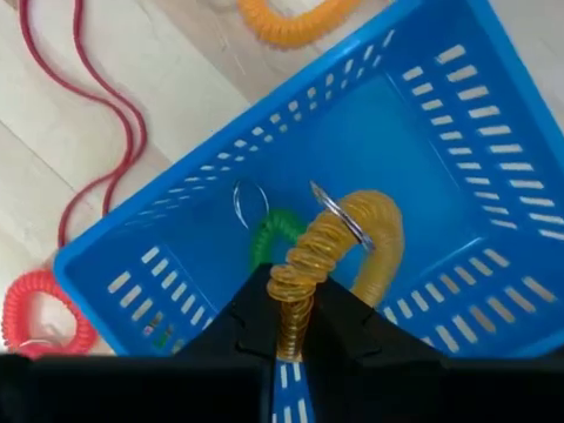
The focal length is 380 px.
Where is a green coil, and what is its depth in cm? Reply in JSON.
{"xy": [282, 227], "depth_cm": 16.8}
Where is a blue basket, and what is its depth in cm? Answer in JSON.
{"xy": [410, 118], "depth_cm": 16.0}
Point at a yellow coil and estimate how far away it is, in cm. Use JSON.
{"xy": [327, 241], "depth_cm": 8.6}
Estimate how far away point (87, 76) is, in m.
0.17
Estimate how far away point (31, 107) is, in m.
0.18
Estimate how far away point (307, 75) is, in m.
0.11
